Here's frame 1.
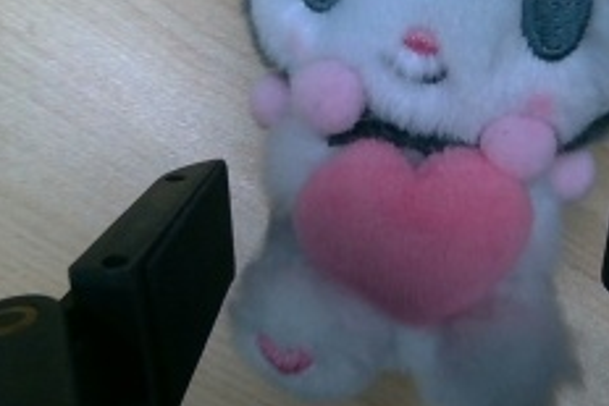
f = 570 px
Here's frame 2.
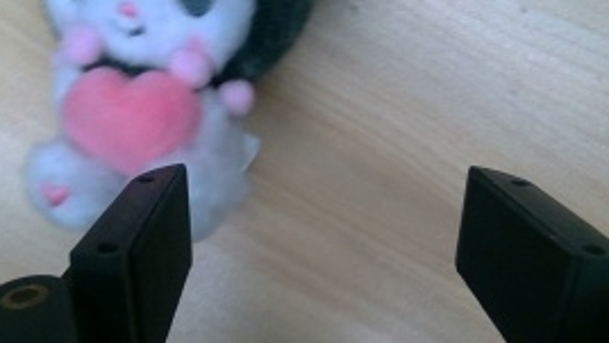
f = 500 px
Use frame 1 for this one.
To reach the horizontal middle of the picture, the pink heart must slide left.
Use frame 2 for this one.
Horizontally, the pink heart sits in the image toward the left.
